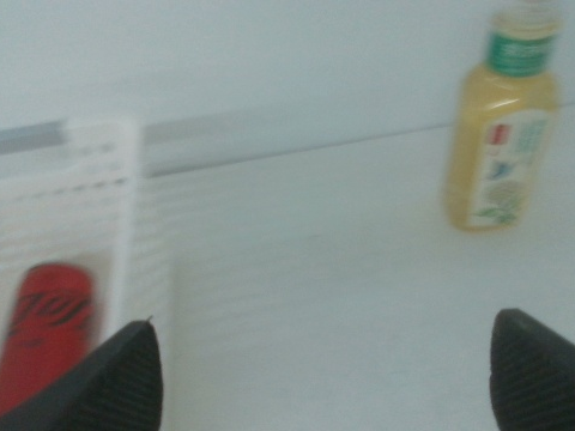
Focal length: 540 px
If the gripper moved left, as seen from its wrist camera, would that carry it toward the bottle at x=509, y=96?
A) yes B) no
B)
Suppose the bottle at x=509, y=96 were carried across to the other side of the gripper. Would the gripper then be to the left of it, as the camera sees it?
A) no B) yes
A)
